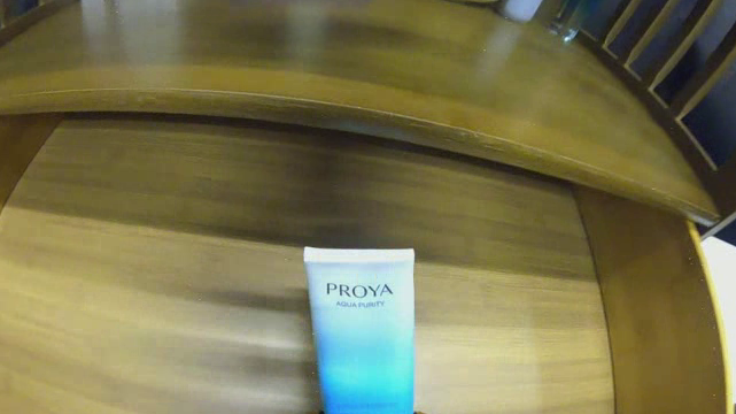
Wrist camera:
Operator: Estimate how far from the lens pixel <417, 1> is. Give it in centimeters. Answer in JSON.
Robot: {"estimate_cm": 27.0}
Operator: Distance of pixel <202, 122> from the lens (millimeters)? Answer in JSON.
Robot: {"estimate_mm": 274}
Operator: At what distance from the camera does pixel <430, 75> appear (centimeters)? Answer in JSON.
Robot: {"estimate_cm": 17.7}
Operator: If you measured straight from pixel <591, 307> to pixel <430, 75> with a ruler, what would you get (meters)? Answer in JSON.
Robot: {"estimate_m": 0.229}
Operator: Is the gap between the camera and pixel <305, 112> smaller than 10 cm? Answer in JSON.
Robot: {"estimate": false}
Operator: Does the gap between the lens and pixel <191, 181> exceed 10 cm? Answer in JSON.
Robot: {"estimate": true}
